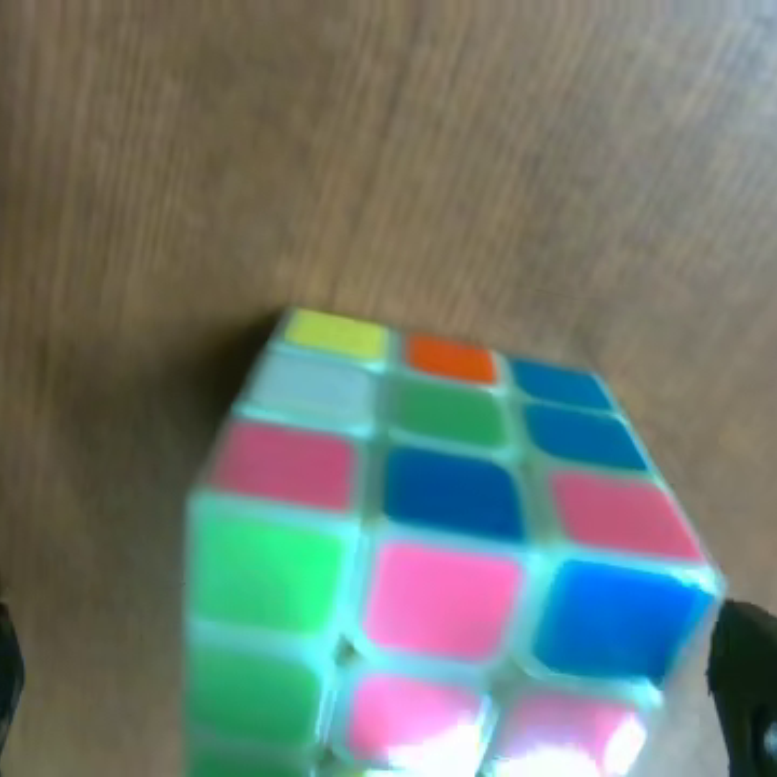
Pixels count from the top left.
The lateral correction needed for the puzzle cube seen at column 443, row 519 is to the right.
